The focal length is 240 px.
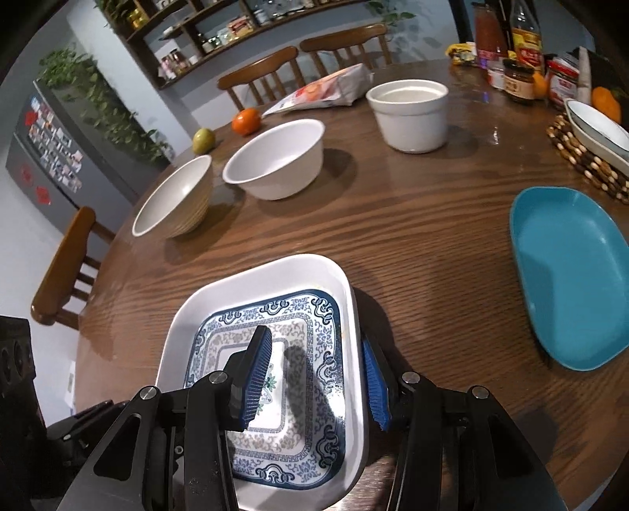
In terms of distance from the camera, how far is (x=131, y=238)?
15.84 inches

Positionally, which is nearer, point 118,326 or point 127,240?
point 118,326

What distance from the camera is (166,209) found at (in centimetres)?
30.6

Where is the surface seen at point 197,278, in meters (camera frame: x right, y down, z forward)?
(-0.118, 0.010, 0.230)

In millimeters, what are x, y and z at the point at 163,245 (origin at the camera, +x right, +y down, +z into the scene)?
(-218, -35, 307)

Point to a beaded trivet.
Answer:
[587, 163]

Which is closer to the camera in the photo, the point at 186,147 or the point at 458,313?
the point at 458,313

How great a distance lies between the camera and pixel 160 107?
0.952 meters

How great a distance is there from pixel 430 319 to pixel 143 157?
1.562m

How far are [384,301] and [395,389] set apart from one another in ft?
0.260

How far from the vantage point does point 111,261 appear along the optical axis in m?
0.401

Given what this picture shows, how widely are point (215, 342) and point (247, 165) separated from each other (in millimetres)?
199

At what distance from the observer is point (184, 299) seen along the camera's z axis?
22.0 cm

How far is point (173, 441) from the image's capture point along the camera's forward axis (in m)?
0.056

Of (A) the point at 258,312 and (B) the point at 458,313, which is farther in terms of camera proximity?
(A) the point at 258,312

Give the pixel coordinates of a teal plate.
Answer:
[566,275]

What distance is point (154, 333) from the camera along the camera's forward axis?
0.695ft

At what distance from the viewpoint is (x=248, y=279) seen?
162 mm

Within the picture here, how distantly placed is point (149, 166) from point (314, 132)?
1407mm
